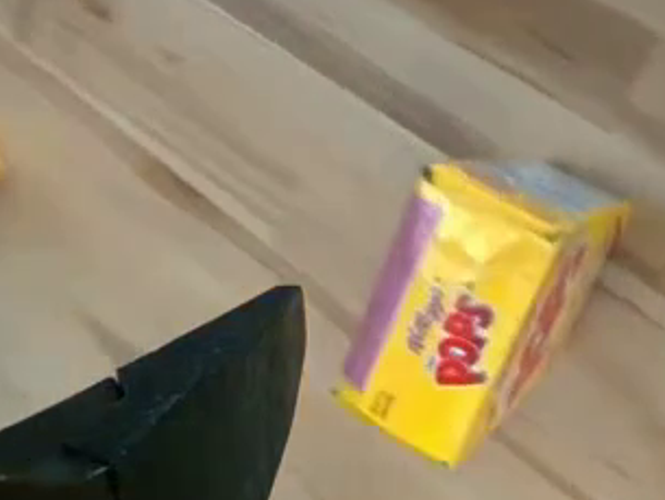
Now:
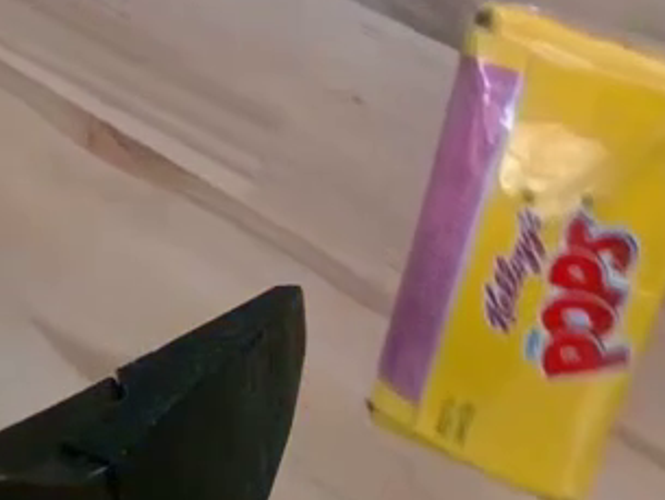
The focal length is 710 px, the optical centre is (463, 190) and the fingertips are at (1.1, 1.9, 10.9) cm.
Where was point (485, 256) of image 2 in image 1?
[409, 309]
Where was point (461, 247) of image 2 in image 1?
[397, 301]
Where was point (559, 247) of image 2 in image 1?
[451, 310]
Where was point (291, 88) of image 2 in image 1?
[307, 157]
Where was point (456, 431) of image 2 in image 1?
[382, 411]
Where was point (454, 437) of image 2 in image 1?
[381, 415]
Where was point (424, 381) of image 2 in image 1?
[367, 378]
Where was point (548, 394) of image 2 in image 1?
[437, 394]
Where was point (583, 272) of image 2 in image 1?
[462, 326]
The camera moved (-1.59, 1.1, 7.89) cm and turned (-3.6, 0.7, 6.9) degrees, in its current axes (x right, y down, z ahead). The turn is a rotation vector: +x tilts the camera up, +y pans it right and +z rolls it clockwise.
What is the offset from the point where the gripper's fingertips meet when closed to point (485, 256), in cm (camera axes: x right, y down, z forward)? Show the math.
In image 1: (409, 309)
Lens distortion: small
Without the rotation = (409, 309) rotated by (3.6, -0.7, -6.9) degrees = (413, 270)
Shift in x = 413 - 485 = -72 px
Pixels from centre = 413 - 463 = -50 px
Depth = (focal length * move right - pixels from centre * move ahead) / shift = (710 * (-1.59) - (-50) * 7.89) / (-72) = (-1128.9 - (-394.5)) / (-72) = -734.4 / (-72) = 10.2 cm
Right of the camera = (x - centre x) * depth / focal length = (485 - 463) * 10.2 / 710 = 0.3 cm
Down from the camera = (y - centre y) * depth / focal length = (256 - 190) * 10.2 / 710 = 0.9 cm
Offset = (right, down, depth) - fingertips = (0.3, 0.9, 10.2) - (1.1, 1.9, 10.9) = (-0.8, -1.0, -0.7) cm
Between the fingers? maybe
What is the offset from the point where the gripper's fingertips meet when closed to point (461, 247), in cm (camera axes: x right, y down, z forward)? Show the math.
In image 1: (397, 301)
Lens distortion: small
Without the rotation = (397, 301) rotated by (3.6, -0.7, -6.9) degrees = (400, 263)
Shift in x = 400 - 461 = -61 px
Pixels from centre = 400 - 463 = -63 px
Depth = (focal length * move right - pixels from centre * move ahead) / shift = (710 * (-1.59) - (-63) * 7.89) / (-61) = (-1128.9 - (-497.07)) / (-61) = -631.83 / (-61) = 10.4 cm
Right of the camera = (x - centre x) * depth / focal length = (461 - 463) * 10.4 / 710 = 0.0 cm
Down from the camera = (y - centre y) * depth / focal length = (247 - 190) * 10.4 / 710 = 0.8 cm
Offset = (right, down, depth) - fingertips = (0.0, 0.8, 10.4) - (1.1, 1.9, 10.9) = (-1.1, -1.1, -0.5) cm
Between the fingers? maybe
